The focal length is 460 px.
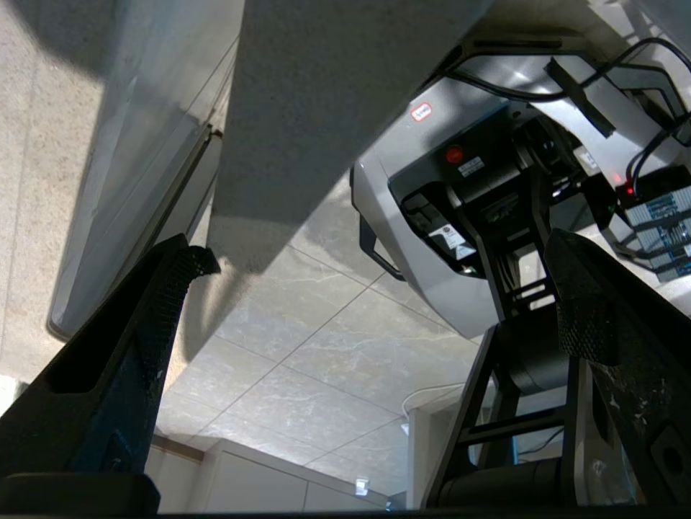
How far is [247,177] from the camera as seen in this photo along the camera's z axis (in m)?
0.10

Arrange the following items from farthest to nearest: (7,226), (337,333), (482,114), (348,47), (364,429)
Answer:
1. (364,429)
2. (337,333)
3. (482,114)
4. (7,226)
5. (348,47)

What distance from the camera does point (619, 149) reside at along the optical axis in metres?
0.70

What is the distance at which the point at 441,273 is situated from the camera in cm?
90.9

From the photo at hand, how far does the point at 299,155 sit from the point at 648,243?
83.4cm

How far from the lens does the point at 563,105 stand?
0.64 meters

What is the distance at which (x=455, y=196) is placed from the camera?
0.79 m

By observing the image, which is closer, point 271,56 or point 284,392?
point 271,56

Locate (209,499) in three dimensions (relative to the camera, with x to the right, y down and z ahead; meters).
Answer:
(-0.668, 1.172, 2.223)

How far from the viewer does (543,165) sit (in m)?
0.78

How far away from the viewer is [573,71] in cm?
61.5

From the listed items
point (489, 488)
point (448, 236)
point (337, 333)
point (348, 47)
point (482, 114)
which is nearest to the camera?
point (348, 47)

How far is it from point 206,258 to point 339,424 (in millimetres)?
1991

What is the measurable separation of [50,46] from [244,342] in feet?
5.32

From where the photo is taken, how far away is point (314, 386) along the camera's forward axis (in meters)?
1.76

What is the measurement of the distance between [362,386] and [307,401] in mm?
293

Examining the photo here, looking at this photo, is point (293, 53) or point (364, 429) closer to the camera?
point (293, 53)

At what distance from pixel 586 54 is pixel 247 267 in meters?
0.67

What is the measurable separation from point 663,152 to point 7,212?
0.82 m

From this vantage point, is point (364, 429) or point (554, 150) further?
point (364, 429)

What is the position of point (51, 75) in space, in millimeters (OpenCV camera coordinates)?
(-58, -36, 88)

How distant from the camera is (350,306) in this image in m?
1.38

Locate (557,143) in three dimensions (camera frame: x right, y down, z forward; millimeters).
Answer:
(347, -190, 770)
